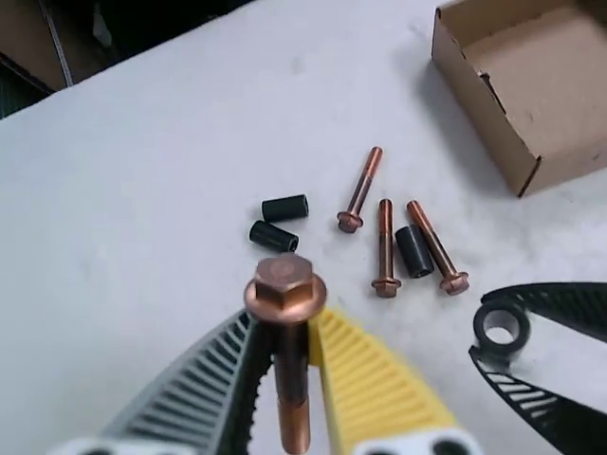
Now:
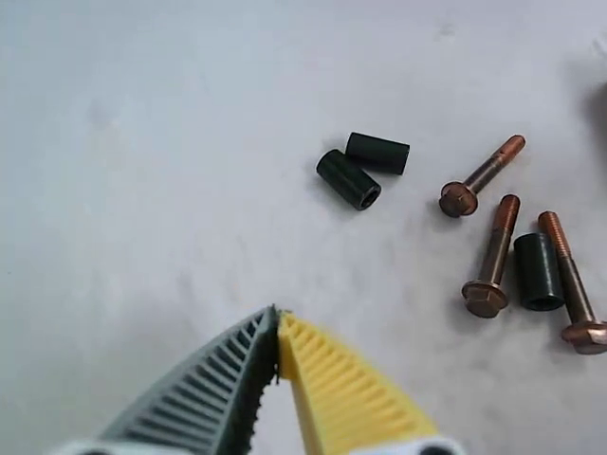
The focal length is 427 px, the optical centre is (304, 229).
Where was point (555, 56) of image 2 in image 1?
[383, 69]
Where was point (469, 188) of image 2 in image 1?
[353, 211]
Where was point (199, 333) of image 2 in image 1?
hidden
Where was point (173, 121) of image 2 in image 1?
[136, 242]
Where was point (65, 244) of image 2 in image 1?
[108, 364]
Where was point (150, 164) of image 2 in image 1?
[135, 282]
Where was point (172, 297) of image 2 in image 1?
hidden
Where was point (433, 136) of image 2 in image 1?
[319, 175]
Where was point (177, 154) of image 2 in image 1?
[150, 266]
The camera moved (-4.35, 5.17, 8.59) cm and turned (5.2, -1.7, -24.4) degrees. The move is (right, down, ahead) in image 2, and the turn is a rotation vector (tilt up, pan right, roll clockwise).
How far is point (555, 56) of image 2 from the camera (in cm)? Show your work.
Same point in image 1: (383, 69)
Lens distortion: small
Corrected for the turn = (383, 69) rotated by (-5.2, 1.7, 24.4) degrees = (444, 158)
Shift in x = 444 - 555 = -111 px
Pixels from centre = 444 - 304 = 140 px
Depth = (focal length * move right - pixels from centre * move ahead) / shift = (427 * (-4.35) - 140 * 8.59) / (-111) = (-1857.45 - 1202.6) / (-111) = -3060.05 / (-111) = 27.6 cm
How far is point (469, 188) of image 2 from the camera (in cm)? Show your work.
Same point in image 1: (353, 211)
Lens distortion: small
Corrected for the turn = (353, 211) rotated by (-5.2, 1.7, 24.4) degrees = (361, 273)
Shift in x = 361 - 469 = -108 px
Pixels from centre = 361 - 304 = 57 px
Depth = (focal length * move right - pixels from centre * move ahead) / shift = (427 * (-4.35) - 57 * 8.59) / (-108) = (-1857.45 - 489.63) / (-108) = -2347.08 / (-108) = 21.7 cm
